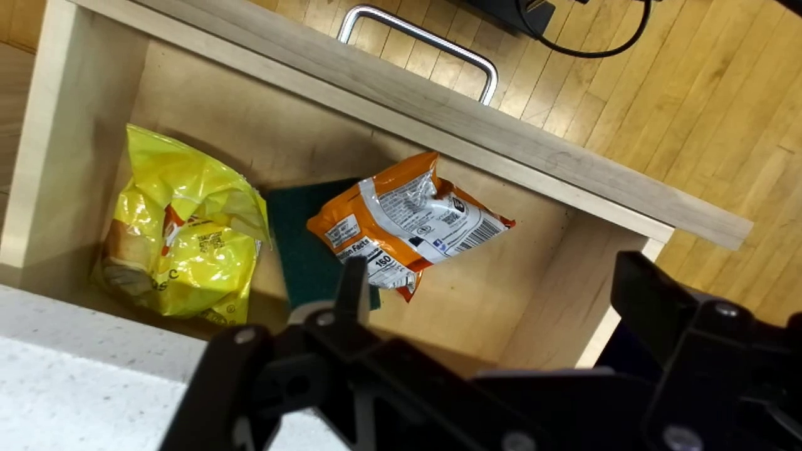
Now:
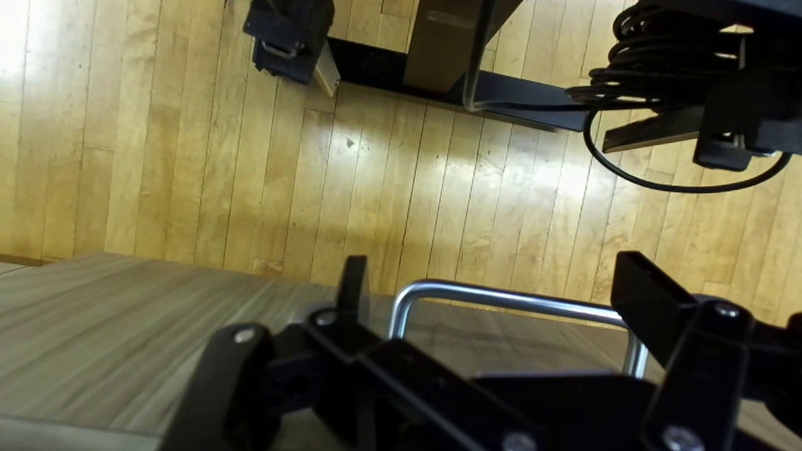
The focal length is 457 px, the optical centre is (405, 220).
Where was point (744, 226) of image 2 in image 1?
[650, 160]
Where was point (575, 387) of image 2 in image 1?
on the gripper
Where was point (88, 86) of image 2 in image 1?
out of view
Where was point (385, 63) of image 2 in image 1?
out of view
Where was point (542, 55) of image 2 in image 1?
out of view
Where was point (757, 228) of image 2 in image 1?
[659, 165]
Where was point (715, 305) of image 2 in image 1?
on the gripper
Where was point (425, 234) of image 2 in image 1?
hidden
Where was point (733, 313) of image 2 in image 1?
on the gripper
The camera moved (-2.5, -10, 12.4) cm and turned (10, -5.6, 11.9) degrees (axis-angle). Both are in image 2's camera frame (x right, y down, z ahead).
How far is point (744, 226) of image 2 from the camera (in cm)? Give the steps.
In image 1: (650, 160)
Lens distortion: small
Without the rotation = (650, 160) rotated by (-10, 5.6, -11.9) degrees = (695, 183)
Parallax in x = 695 - 744 = -49 px
Pixels from centre = 695 - 405 = 290 px
Depth = (focal length · move right - pixels from centre · move ahead) / parallax = (457 · (-2.5) - 290 · 12.4) / (-49) = (-1142.5 - 3596) / (-49) = -4738.5 / (-49) = 96.7 cm
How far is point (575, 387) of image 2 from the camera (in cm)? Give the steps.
In image 1: it moves with the camera, so can't triangulate
Depth by eye ≈ 9.1 cm
